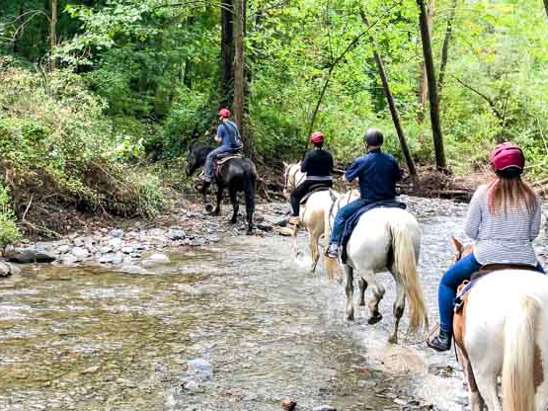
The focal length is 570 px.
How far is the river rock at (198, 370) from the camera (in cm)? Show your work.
Edge pixels: (187, 369), (212, 369)
Real size ≈ 25.0 cm
Size in pixels = 212 − 187 = 25 px
Depth = focal length × real size ÷ size in pixels = 570 × 25.0 ÷ 25 = 570.0 cm
